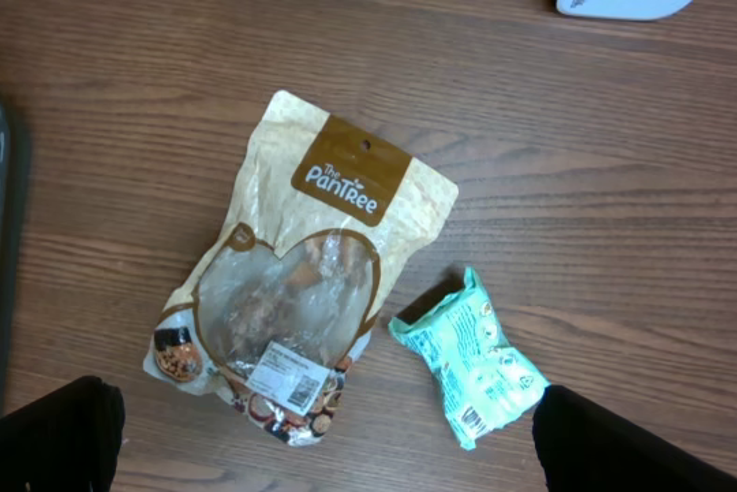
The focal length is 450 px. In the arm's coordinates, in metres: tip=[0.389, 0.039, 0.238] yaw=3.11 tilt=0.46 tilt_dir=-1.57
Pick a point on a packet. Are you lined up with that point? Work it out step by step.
Packet: at (493, 383)
Spot straight below the gripper: (327, 295)
Error right in the image ≈ 0.119 m
Error up in the image ≈ -0.060 m
Image right, in the arm's axes = (cos(yaw), sin(yaw)) = (cos(3.11), sin(3.11)) = (-1.000, 0.032)
Image up, in the arm's axes = (-sin(yaw), cos(yaw)) = (-0.032, -1.000)
Move = error right · image right + error up · image up = 0.119 · (-1.000, 0.032) + (-0.060) · (-0.032, -1.000) = (-0.117, 0.064) m
New position = tip + move = (0.389, 0.039) + (-0.117, 0.064) = (0.272, 0.103) m
Distance to move = √((-0.117)² + 0.064²) = 0.133 m
Lined up (within 0.02 m)? 0.133 ≥ 0.02, so no
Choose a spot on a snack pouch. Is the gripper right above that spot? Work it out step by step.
Snack pouch: at (341, 204)
Spot straight below the gripper: (327, 295)
Error right in the image ≈ 0.010 m
Error up in the image ≈ 0.064 m
Image right, in the arm's axes = (cos(yaw), sin(yaw)) = (cos(3.11), sin(3.11)) = (-1.000, 0.032)
Image up, in the arm's axes = (-sin(yaw), cos(yaw)) = (-0.032, -1.000)
Move = error right · image right + error up · image up = 0.010 · (-1.000, 0.032) + 0.064 · (-0.032, -1.000) = (-0.012, -0.064) m
New position = tip + move = (0.389, 0.039) + (-0.012, -0.064) = (0.377, -0.025) m
Distance to move = √((-0.012)² + (-0.064)²) = 0.065 m
Lined up (within 0.02 m)? 0.065 ≥ 0.02, so no
